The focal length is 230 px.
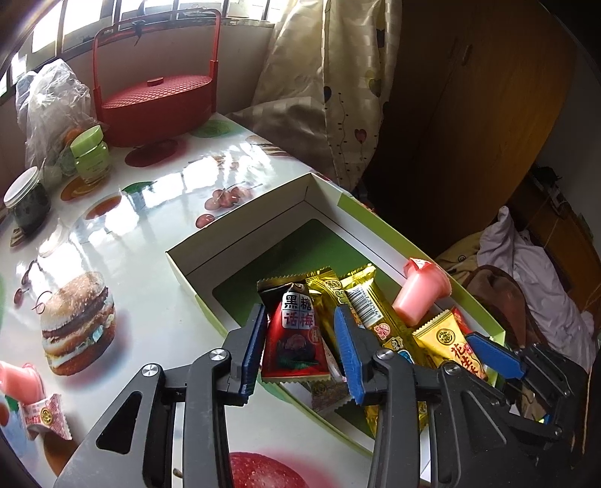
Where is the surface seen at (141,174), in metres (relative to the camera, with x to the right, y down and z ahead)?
(-0.193, -0.096, 0.225)

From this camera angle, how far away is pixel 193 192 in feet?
0.718

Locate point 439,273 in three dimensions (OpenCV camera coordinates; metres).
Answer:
(0.107, 0.016, 0.152)

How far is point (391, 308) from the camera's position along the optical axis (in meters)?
0.148

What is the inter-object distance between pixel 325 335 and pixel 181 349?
9.5cm

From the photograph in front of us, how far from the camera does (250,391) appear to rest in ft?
0.230

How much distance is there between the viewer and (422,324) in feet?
0.515

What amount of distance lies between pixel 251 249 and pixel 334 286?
0.242 feet

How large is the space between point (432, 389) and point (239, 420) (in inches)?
4.36

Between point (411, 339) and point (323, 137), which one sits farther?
point (323, 137)

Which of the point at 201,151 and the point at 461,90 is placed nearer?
the point at 201,151

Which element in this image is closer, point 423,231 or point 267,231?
point 267,231

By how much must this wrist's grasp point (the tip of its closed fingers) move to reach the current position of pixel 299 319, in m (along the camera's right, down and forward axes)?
(0.001, -0.001, -0.019)

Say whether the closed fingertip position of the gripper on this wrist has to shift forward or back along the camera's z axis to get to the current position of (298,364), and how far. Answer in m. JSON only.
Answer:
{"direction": "back", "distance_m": 0.028}

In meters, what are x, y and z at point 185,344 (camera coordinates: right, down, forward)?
(-0.075, 0.062, 0.132)

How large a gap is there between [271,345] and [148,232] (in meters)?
0.158

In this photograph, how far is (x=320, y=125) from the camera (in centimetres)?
51.6

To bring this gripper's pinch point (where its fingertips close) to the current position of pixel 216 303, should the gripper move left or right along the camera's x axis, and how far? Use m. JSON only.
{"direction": "left", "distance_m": 0.057}

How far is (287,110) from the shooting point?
49.5 centimetres

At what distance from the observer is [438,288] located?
0.153 metres

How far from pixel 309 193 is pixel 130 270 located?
7.04 inches

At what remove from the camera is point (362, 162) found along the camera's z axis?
57.3 cm

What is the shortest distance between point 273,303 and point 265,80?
647mm

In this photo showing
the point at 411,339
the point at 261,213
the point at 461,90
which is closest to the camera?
the point at 411,339

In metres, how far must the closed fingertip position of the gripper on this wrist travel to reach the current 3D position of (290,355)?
0.031

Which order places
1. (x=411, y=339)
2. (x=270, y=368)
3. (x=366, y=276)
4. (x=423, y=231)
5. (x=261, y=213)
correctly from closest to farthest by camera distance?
(x=270, y=368) → (x=411, y=339) → (x=366, y=276) → (x=261, y=213) → (x=423, y=231)

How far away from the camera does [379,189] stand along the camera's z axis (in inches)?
34.51
